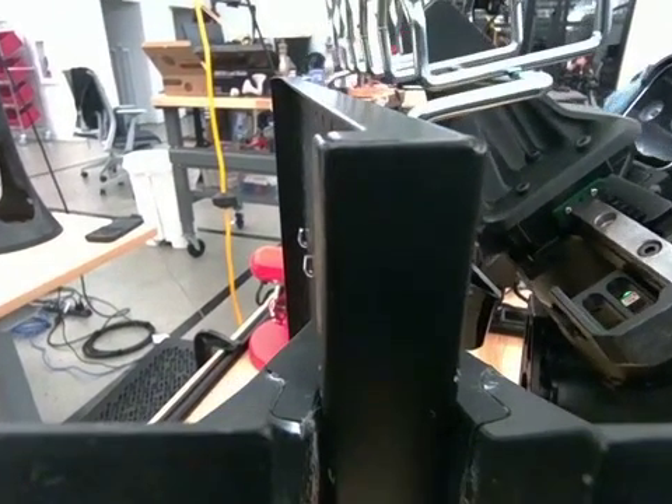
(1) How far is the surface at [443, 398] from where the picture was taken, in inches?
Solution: Depth: 2.6 inches.
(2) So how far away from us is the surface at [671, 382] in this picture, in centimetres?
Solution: Around 22.5 centimetres.
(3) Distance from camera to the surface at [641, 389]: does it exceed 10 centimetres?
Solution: Yes.
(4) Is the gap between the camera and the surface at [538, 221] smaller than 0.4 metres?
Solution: Yes.
